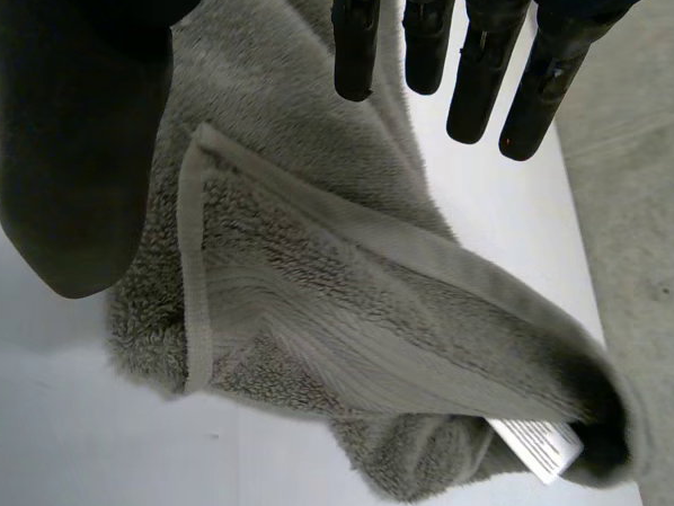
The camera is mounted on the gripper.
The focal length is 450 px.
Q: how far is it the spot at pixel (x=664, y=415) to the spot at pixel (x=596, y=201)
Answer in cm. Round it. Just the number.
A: 27
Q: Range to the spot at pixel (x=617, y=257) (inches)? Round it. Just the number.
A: 22
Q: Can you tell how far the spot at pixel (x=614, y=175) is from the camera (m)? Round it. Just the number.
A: 0.58
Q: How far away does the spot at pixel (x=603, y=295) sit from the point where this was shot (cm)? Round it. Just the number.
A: 57
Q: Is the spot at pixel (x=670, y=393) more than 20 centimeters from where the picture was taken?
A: yes
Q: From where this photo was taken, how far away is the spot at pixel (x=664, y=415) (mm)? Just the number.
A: 515
